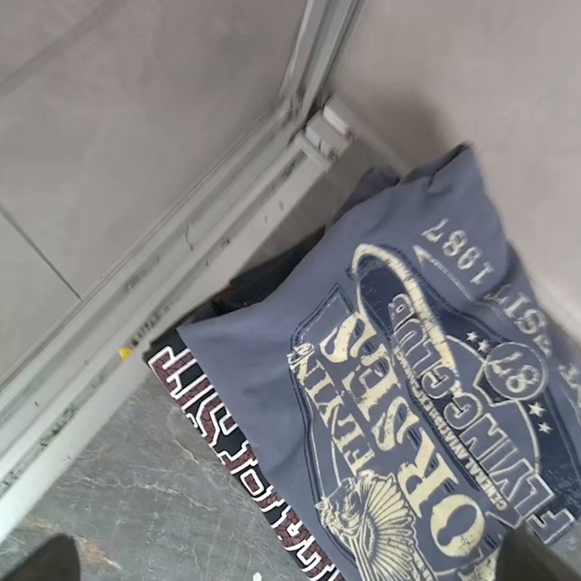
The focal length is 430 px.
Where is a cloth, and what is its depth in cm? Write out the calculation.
Location: (398, 378)
Opposite edges: (307, 254), (533, 529)
Size in pixels = √((533 - 307)² + (529 - 254)²) = 356 px
Actual size ≈ 22.1 cm
Depth = focal length · actual size / size in pixels = 430 · 22.1 / 356 = 26.7 cm
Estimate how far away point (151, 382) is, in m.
0.32
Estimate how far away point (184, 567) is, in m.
0.30
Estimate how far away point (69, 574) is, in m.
0.09
